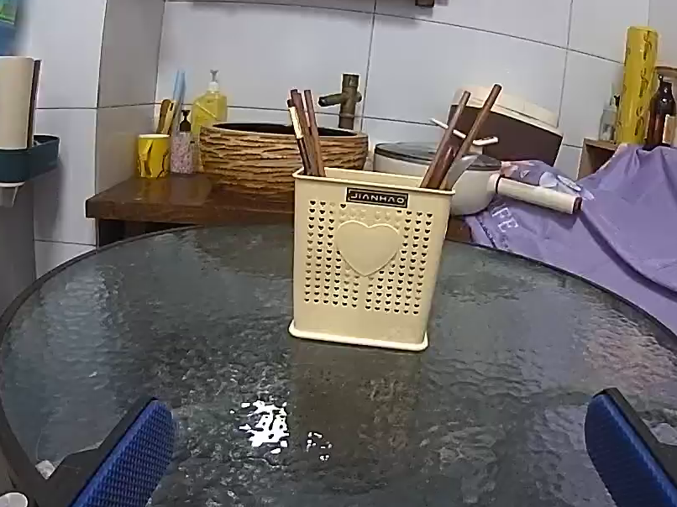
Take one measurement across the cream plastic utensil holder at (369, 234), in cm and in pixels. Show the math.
Actual size ≈ 13.1 cm
Edge pixels: (294, 250), (438, 266)
Apparent size = sqrt((438 - 294)^2 + (266 - 250)^2) = 145 px
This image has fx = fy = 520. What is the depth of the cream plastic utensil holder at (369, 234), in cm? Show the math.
Distance from the camera = focal length * actual size / apparent size = 520 * 13.1 / 145 = 47.0 cm
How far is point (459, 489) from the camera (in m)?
0.304
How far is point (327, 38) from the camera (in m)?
1.336
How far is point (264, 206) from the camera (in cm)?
100.5
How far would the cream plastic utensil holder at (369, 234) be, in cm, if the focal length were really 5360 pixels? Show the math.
Distance from the camera = focal length * actual size / apparent size = 5360 * 13.1 / 145 = 484.2 cm
